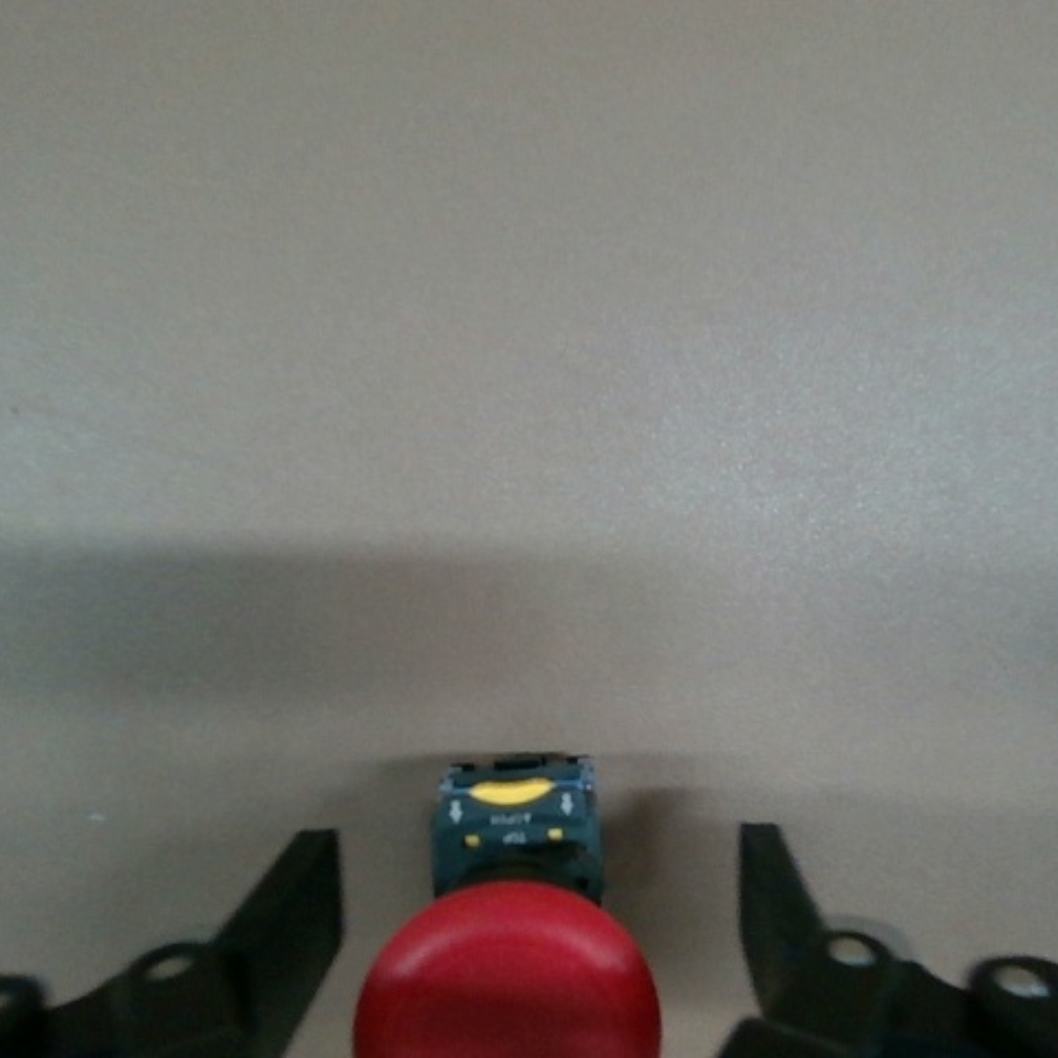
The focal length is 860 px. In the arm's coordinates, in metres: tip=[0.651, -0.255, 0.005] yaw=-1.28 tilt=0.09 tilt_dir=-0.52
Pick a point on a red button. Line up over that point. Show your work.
Red button: pixel (512, 992)
Where the gripper would land: (541, 861)
Gap right in the picture ≈ -0.003 m
Gap up in the picture ≈ 0.007 m, after correcting for the viewing angle (in raw pixels, the point is below the landing spot)
Picture right, in the arm's axes = (cos(yaw), sin(yaw)) = (cos(-1.28), sin(-1.28)) = (0.287, -0.958)
Picture up, in the arm's axes = (-sin(yaw), cos(yaw)) = (0.958, 0.287)
Move = gap right × picture right + gap up × picture up = -0.003 × (0.287, -0.958) + 0.007 × (0.958, 0.287) = (0.006, 0.005) m
Target = tip + move = (0.651, -0.255) + (0.006, 0.005) = (0.657, -0.250) m
Distance to move = √(0.006² + 0.005²) = 0.008 m
Lined up before moving (within 0.02 m)? 0.008 < 0.02, so yes
